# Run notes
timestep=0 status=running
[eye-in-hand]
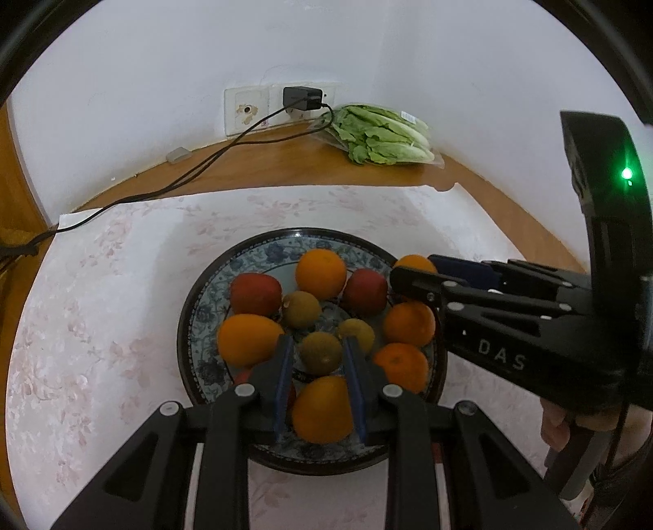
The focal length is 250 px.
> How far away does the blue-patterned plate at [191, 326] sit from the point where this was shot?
~14.0 cm
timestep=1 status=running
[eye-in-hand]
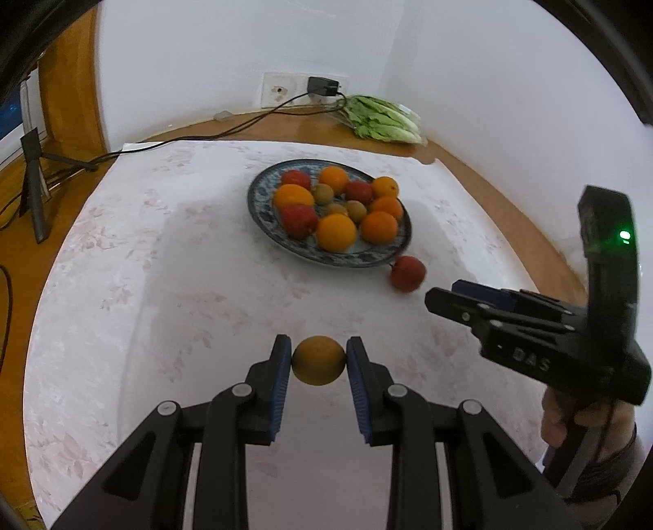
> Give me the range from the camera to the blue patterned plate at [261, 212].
~22.8 cm
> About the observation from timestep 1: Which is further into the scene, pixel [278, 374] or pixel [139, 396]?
pixel [139, 396]
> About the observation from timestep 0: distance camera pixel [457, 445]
~5.4 cm
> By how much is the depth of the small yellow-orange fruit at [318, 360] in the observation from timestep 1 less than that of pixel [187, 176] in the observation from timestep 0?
17.4 cm
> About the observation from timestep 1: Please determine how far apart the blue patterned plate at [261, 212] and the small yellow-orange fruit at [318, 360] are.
~16.3 cm
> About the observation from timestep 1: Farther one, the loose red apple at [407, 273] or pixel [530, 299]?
the loose red apple at [407, 273]
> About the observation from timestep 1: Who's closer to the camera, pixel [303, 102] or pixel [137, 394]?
pixel [137, 394]
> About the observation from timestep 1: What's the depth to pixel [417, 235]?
~28.0 cm
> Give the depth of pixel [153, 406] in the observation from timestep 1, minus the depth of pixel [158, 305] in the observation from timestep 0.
-4.0 cm
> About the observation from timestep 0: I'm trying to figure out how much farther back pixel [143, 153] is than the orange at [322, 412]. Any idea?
~17.2 cm
